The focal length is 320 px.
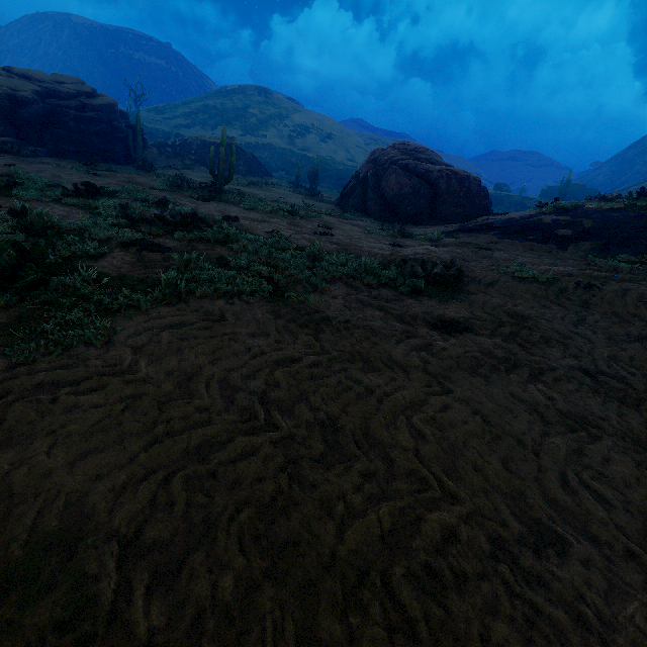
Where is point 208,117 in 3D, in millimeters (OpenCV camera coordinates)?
(-23520, -42171, 66312)

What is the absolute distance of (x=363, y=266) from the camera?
7242 mm

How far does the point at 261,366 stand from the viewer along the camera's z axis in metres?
3.36

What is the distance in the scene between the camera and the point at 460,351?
444 centimetres

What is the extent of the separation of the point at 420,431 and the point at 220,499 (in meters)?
1.73

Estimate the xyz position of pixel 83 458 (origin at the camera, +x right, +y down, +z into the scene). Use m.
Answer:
(-1.54, 0.86, 2.07)

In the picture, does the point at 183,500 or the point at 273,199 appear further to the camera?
the point at 273,199

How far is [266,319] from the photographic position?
436cm

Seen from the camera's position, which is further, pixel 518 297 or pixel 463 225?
pixel 463 225

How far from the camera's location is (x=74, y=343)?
3.04m

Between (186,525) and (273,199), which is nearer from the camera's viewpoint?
(186,525)

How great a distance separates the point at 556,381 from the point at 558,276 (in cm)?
496

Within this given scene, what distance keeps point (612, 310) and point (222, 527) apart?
8119mm

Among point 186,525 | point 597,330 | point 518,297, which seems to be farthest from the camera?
point 518,297

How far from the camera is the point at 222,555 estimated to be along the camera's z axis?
169 centimetres

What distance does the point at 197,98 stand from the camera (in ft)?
248

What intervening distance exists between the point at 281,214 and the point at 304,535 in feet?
42.5

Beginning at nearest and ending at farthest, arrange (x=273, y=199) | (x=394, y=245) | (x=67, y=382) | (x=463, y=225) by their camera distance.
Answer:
(x=67, y=382), (x=394, y=245), (x=463, y=225), (x=273, y=199)

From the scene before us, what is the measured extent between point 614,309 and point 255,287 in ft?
23.5

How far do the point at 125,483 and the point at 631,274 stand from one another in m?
11.2

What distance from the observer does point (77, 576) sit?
1495 mm

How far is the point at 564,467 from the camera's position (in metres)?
2.74

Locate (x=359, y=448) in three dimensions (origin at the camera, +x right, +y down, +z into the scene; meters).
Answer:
(0.28, 0.99, 2.55)
